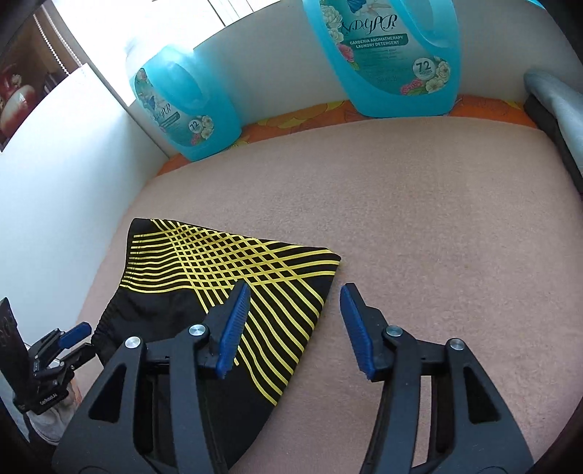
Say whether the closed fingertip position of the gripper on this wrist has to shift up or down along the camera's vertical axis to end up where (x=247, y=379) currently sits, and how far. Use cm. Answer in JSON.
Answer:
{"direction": "down", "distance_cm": 5.4}

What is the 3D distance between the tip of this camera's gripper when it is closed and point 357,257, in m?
0.05

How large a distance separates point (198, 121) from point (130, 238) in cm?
20.8

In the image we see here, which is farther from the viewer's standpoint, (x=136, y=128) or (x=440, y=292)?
(x=136, y=128)

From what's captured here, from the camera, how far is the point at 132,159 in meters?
0.43

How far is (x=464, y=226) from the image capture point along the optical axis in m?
0.12

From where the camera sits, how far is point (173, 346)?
0.206 ft

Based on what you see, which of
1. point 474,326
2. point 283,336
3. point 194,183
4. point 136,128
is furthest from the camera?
point 136,128

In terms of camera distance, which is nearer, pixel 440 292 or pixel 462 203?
pixel 440 292

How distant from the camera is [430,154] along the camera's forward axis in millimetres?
165

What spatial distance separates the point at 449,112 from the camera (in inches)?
7.42

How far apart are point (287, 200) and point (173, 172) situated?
0.32 metres

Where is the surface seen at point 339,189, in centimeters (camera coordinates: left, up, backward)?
(-3.9, 3.6, -18.6)

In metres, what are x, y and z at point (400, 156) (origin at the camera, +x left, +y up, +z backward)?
(-0.097, 0.068, -0.178)

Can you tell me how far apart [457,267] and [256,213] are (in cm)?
17.3

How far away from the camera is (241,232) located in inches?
8.05

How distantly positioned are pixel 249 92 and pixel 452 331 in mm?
392

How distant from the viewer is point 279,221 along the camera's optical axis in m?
0.19

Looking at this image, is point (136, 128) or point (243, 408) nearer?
point (243, 408)

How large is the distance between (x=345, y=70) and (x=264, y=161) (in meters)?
0.14

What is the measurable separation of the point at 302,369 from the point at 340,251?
0.08 meters

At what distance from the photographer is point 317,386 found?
107 millimetres

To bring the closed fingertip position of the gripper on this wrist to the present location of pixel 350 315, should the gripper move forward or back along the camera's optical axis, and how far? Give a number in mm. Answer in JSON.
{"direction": "back", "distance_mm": 36}

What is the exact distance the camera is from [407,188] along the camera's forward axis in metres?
0.16

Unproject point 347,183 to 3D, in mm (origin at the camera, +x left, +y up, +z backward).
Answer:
(-47, 41, -185)

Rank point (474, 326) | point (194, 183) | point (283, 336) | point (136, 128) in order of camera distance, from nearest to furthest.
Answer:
point (474, 326) < point (283, 336) < point (194, 183) < point (136, 128)

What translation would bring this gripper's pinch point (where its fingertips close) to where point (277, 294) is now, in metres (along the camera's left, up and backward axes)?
(0.011, -0.005, -0.017)
